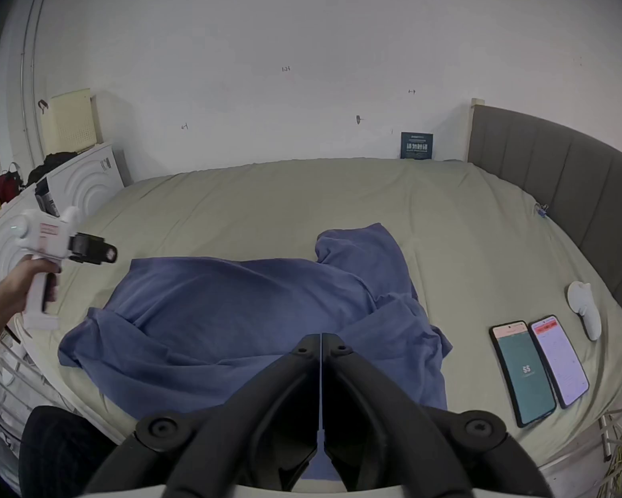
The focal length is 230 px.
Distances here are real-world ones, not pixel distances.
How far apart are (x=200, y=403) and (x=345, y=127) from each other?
3.814 feet

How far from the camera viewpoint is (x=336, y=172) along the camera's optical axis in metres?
0.83

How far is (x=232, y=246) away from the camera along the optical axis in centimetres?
48.1

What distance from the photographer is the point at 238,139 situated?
109.6 centimetres

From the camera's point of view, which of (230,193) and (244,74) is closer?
(230,193)

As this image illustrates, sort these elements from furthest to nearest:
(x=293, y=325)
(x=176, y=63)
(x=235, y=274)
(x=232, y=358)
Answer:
(x=176, y=63)
(x=235, y=274)
(x=293, y=325)
(x=232, y=358)

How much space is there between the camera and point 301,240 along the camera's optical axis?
0.48 meters

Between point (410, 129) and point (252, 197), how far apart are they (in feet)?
2.82

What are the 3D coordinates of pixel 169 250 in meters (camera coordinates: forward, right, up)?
(0.494, -0.352, -0.007)

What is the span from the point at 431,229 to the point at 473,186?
355mm

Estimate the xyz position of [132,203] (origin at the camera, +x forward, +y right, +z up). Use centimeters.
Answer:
(83.0, -83.3, 20.3)

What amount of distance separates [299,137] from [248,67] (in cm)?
46.4

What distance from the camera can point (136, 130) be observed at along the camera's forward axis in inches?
42.36

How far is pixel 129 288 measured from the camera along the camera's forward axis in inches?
15.05

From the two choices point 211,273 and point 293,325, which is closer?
point 293,325

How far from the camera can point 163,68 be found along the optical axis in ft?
2.76

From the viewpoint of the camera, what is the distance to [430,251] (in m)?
0.41

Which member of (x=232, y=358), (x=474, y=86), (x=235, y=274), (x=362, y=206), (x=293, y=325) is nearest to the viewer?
(x=232, y=358)

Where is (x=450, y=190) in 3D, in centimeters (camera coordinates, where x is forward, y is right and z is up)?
(60.7, 43.7, 18.3)

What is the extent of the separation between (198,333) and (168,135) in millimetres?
1341

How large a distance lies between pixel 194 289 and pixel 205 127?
1.09 meters

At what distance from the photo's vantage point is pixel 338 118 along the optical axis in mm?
988

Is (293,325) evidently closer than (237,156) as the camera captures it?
Yes
